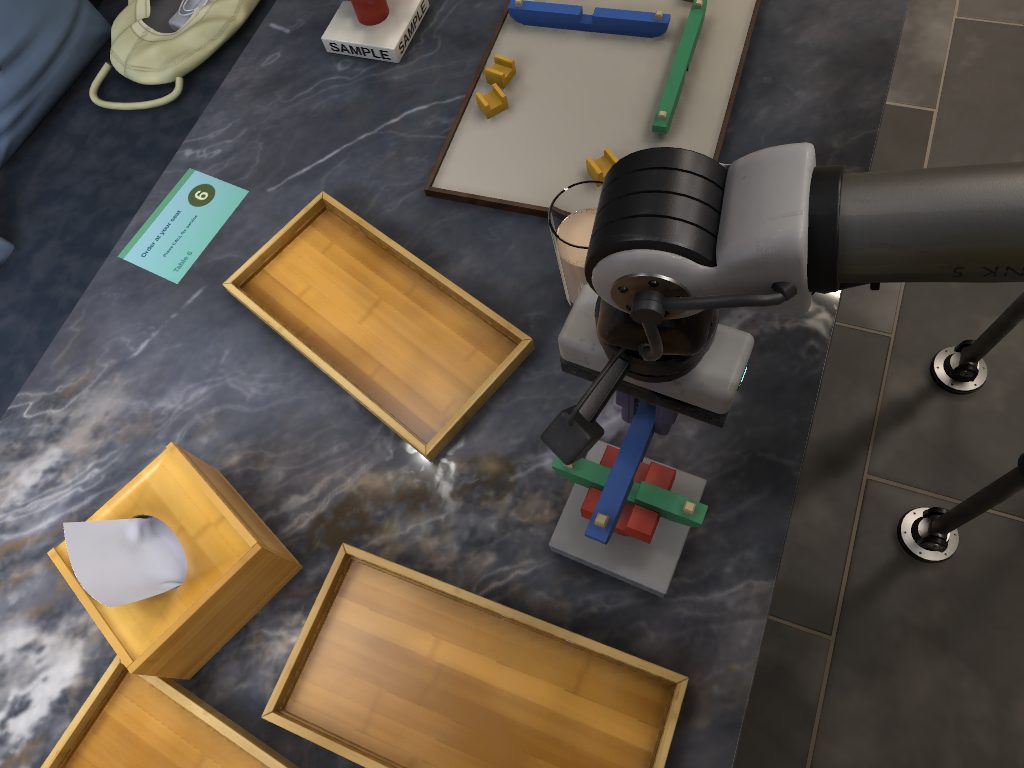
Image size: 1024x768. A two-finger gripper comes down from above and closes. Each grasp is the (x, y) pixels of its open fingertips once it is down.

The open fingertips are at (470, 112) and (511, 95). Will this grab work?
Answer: Yes

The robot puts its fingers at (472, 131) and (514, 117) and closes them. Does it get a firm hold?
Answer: No

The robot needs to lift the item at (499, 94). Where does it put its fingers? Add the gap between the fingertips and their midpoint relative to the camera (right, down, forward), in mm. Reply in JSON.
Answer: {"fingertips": [[473, 115], [510, 95]], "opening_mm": 52, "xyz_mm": [-24, -342, 906]}

